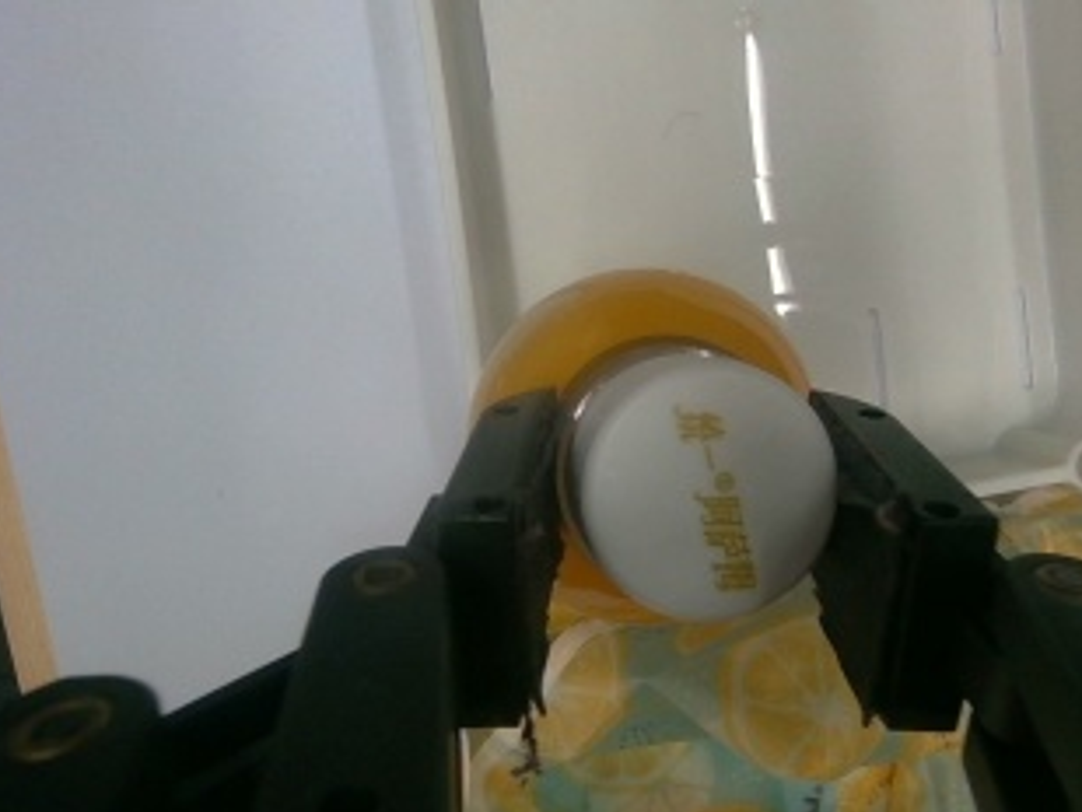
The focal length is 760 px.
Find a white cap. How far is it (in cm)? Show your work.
Pixel: (702, 449)
Opposite edges: (642, 360), (764, 604)
Size in pixels = √((764 − 642)² + (604 − 360)²) = 273 px
Actual size ≈ 3.2 cm
Distance from the camera = focal length × actual size / size in pixels = 760 × 3.2 / 273 = 8.9 cm
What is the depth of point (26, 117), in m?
0.223
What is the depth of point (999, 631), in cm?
7.0
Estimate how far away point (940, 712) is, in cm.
8.0
